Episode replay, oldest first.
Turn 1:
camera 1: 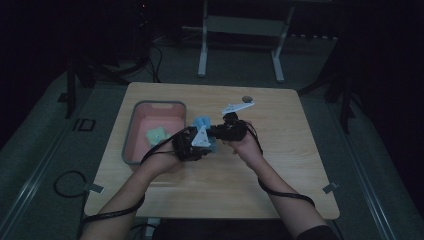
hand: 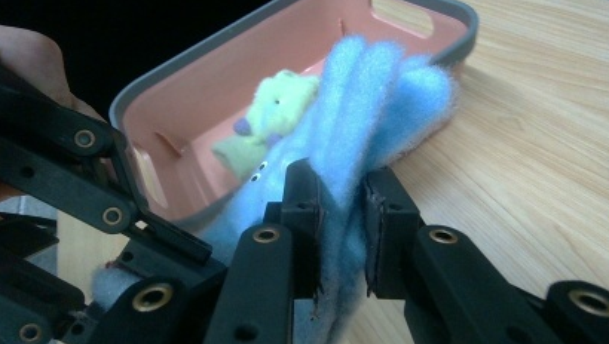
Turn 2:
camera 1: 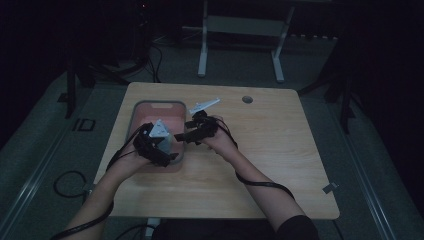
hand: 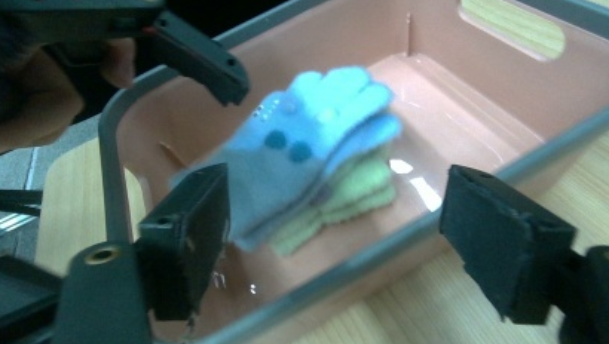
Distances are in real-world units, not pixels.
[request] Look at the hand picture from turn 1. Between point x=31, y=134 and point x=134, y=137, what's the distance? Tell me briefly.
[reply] Estimated: 22.0 cm.
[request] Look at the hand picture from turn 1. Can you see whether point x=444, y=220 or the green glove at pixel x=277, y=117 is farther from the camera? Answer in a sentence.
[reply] The green glove at pixel x=277, y=117 is further away.
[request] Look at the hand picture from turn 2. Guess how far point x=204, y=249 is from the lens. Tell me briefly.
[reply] 8.1 cm, roughly.
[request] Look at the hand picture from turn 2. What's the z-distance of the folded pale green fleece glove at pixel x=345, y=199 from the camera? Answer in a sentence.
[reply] The camera is 19.4 cm from the folded pale green fleece glove at pixel x=345, y=199.
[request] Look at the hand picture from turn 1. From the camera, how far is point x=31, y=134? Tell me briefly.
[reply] Roughly 8.4 cm from the viewpoint.
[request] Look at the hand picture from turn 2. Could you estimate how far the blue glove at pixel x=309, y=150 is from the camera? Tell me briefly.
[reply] Somewhere near 17.7 cm.
